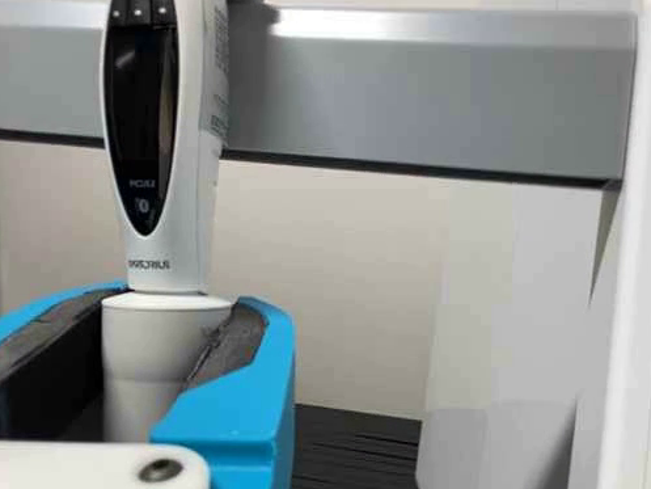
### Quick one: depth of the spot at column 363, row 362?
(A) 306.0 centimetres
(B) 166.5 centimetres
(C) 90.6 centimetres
C

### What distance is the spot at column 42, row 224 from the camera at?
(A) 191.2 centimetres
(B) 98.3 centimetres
B

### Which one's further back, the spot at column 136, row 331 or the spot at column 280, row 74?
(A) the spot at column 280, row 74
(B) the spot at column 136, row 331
A

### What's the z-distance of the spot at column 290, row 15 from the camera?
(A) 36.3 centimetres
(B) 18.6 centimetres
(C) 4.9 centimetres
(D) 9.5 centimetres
B

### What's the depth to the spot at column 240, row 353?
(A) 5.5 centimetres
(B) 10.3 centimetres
B

